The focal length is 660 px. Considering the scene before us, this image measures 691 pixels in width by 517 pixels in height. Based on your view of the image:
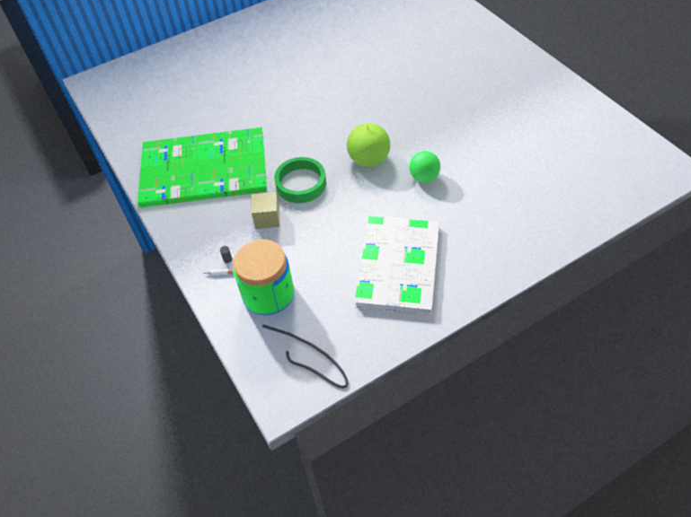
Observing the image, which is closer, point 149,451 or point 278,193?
point 278,193

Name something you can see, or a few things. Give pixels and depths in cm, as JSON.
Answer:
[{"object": "block", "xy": [265, 210], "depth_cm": 111.5}, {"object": "book", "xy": [202, 167], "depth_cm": 122.5}]

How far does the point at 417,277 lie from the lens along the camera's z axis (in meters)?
1.049

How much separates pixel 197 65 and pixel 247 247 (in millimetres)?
612

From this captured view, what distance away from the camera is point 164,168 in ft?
4.033

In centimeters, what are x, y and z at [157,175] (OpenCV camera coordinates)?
(-34.8, -15.4, 121.9)

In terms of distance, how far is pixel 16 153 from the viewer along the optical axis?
7.258 feet

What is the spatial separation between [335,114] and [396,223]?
318 mm

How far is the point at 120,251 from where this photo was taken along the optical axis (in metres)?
1.937

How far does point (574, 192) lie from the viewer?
45.59 inches

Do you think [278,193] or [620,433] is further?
[278,193]

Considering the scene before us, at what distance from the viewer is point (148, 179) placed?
121.4 centimetres

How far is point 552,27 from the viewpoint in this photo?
96.99 inches

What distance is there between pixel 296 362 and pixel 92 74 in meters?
0.859

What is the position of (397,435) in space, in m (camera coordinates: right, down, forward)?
(0.035, 0.120, 0.445)

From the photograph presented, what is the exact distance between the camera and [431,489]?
0.605 meters

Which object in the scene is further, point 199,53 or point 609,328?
point 199,53

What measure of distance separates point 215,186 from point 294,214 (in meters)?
0.158
